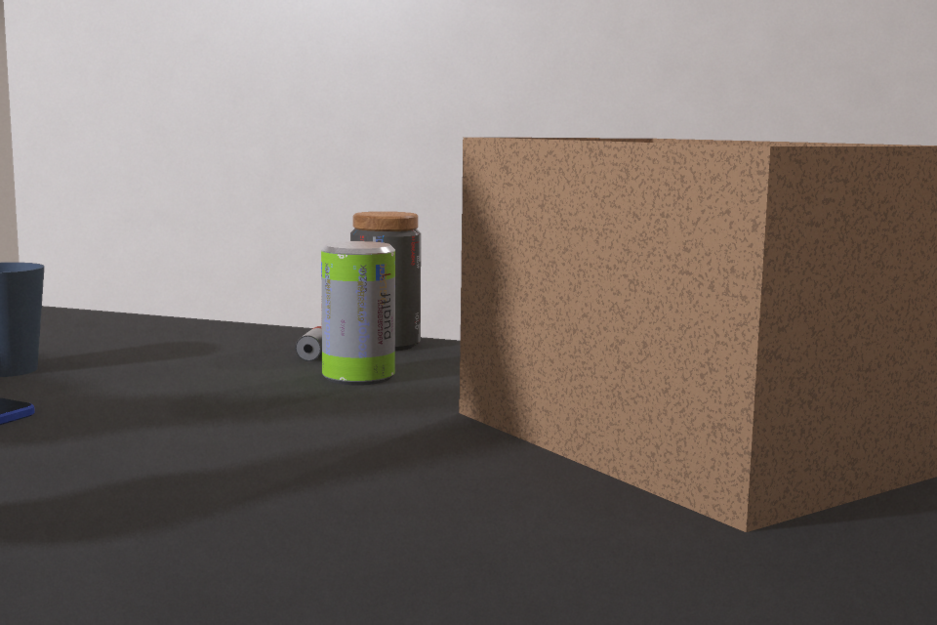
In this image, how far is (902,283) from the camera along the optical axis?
660 millimetres

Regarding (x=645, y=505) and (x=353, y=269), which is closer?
(x=645, y=505)

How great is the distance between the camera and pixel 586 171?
70.1cm

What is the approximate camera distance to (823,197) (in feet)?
1.98

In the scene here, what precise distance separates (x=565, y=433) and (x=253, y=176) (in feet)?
2.86

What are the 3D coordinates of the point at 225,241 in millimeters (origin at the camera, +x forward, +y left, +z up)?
(1515, 347, 101)

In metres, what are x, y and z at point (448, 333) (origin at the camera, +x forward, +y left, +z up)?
(1.426, 0.027, -0.028)

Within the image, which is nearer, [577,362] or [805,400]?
[805,400]

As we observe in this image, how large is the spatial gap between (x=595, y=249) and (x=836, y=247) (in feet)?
0.51

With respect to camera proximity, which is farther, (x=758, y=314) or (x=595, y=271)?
(x=595, y=271)

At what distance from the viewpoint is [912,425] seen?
0.69 meters

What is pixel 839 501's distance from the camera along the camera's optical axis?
65.8 cm

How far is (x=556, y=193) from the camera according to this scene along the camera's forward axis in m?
0.73

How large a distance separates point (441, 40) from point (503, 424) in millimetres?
710

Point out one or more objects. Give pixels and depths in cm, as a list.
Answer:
- can (358, 312): 92.7 cm

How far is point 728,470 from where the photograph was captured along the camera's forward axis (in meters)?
0.62

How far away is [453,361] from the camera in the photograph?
3.415ft

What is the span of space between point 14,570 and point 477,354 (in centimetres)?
38.4
